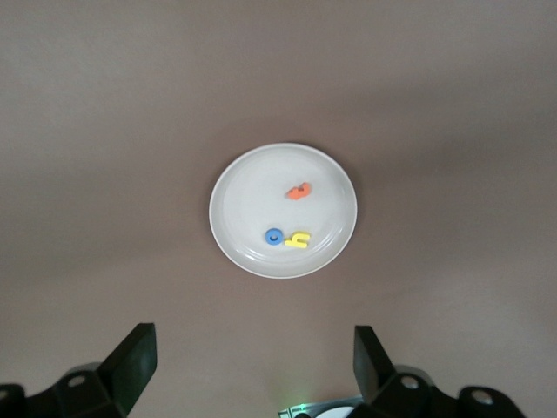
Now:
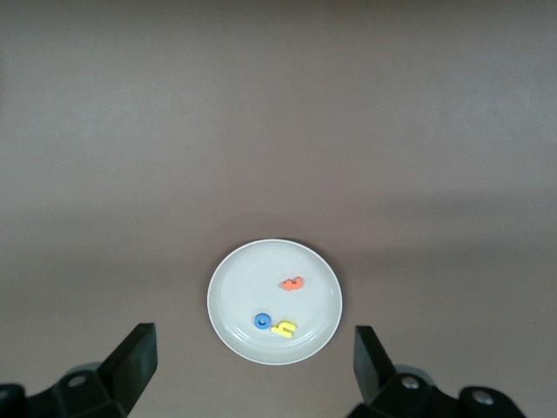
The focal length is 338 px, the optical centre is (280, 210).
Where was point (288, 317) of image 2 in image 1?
[300, 227]
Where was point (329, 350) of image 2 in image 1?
[348, 253]
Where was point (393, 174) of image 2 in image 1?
[399, 42]
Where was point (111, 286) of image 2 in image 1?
[103, 230]
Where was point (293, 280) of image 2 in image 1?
[300, 187]
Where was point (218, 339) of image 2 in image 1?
[230, 263]
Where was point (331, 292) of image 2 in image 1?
[342, 192]
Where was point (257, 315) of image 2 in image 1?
[267, 232]
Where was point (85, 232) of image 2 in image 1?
[56, 177]
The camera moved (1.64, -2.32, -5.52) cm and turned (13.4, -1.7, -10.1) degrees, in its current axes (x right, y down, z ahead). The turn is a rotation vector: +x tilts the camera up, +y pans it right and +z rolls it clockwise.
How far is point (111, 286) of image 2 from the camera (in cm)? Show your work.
Same point in image 1: (103, 230)
Lens distortion: small
Without the rotation = (103, 230) rotated by (-13.4, 1.7, 10.1) degrees = (103, 279)
Parallax in x = 103 - 111 = -8 px, too small to triangulate
Estimated depth ≈ 52.5 cm
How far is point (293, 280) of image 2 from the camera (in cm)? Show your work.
Same point in image 1: (300, 187)
Lens distortion: small
Without the rotation = (300, 187) rotated by (-13.4, 1.7, 10.1) degrees = (307, 271)
Parallax in x = 307 - 293 = 14 px
Pixels from centre = 307 - 280 = 27 px
Depth = (focal length · move right - pixels from centre · move ahead) / parallax = (338 · 1.64 - 27 · (-5.52)) / 14 = (554.32 - (-149.04)) / 14 = 703.36 / 14 = 50.2 cm
